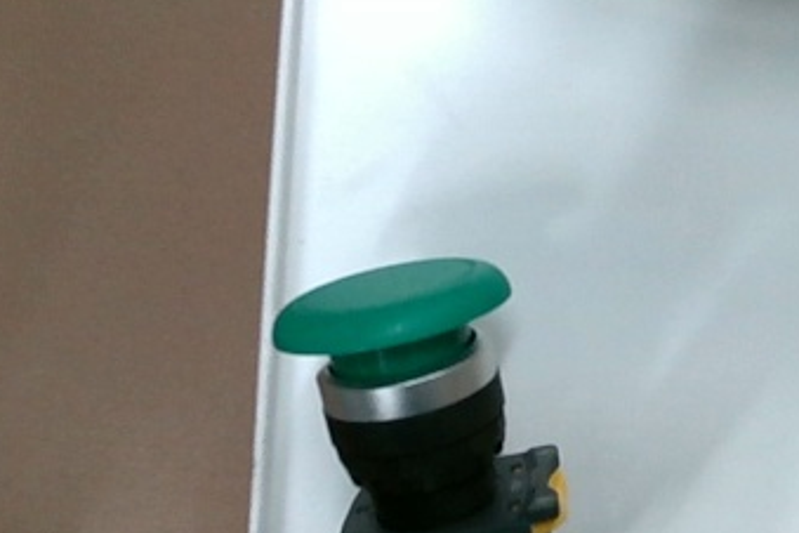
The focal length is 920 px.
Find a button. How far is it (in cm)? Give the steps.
Pixel: (392, 312)
Edges: (286, 352), (509, 293)
Size in the image = sqrt((509 - 286)^2 + (352 - 293)^2) = 231 px
True size ≈ 3.7 cm
Depth = focal length * true size / size in the image = 920 * 3.7 / 231 = 14.7 cm
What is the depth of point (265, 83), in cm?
26.6
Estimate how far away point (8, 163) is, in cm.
26.5
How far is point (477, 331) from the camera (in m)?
0.154
